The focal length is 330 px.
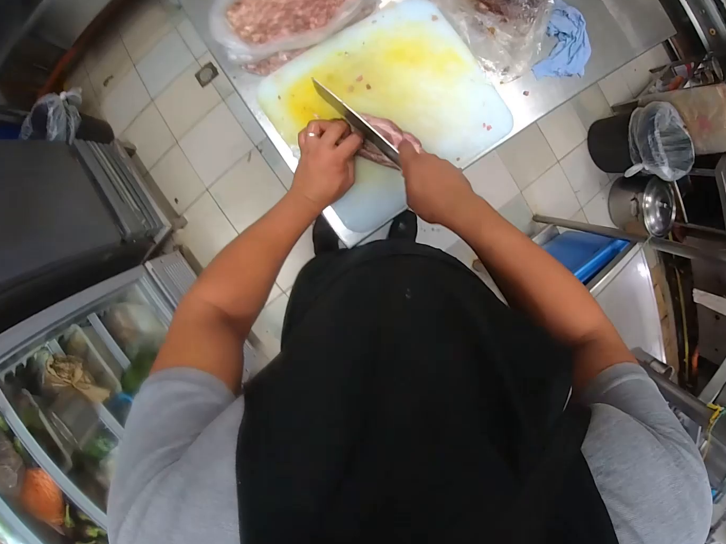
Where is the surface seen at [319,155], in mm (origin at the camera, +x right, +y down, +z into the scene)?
(-68, -174, 465)

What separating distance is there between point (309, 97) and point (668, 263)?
2.425m

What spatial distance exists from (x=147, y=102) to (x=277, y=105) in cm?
130.1

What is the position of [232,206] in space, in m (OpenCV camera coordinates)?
(-0.592, -0.287, 1.369)

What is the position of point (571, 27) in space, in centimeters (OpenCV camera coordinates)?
(47.0, -56.7, 47.4)

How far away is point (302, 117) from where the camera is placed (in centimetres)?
51.0

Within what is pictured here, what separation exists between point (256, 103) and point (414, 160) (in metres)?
0.319

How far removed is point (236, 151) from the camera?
51.94 inches

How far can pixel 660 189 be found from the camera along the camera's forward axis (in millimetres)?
1135

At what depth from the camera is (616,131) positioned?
1.297 meters

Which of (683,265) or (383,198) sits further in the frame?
(683,265)

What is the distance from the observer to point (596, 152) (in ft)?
4.526

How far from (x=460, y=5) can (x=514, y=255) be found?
1.726ft

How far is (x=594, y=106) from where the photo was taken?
1334 mm

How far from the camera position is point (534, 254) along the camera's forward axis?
0.361 metres

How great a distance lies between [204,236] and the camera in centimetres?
137.4

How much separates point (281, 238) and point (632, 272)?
3.512ft

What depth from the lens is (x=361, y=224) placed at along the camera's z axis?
1.867ft

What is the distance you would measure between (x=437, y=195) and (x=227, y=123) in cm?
127.7
